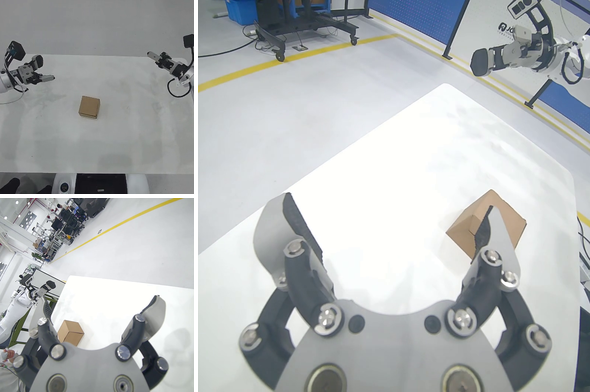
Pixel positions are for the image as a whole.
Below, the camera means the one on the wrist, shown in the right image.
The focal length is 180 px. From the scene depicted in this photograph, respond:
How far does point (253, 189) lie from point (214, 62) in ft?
4.675

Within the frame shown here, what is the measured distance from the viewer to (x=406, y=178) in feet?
1.221

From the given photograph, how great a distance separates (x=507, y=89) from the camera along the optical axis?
2.499 m

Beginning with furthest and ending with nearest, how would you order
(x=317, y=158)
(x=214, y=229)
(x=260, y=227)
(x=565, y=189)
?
1. (x=317, y=158)
2. (x=214, y=229)
3. (x=565, y=189)
4. (x=260, y=227)

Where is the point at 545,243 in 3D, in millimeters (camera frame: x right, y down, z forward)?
(359, 111, 396)

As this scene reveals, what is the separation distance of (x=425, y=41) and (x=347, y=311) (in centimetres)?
357.3

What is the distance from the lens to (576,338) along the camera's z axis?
28.9 cm

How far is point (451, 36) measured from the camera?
242.6 centimetres

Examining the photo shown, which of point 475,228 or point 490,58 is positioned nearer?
point 475,228

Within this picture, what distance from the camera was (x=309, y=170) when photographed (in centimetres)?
104.2

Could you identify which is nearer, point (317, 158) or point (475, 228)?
point (475, 228)

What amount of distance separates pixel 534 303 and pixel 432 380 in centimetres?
39.2

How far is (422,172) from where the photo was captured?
15.50 inches

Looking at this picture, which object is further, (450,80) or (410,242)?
(450,80)

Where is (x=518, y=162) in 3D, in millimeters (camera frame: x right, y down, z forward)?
(384, -103, 533)

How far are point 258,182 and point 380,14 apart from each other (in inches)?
133.99

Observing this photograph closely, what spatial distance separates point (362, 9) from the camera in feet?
8.872

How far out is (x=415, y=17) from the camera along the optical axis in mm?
2508

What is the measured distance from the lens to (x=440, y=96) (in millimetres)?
602

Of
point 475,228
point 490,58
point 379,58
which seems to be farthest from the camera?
point 379,58

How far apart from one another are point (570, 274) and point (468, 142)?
0.407m

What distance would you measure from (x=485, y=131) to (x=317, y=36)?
97.85 inches

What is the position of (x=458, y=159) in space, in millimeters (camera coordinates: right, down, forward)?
(166, -94, 454)
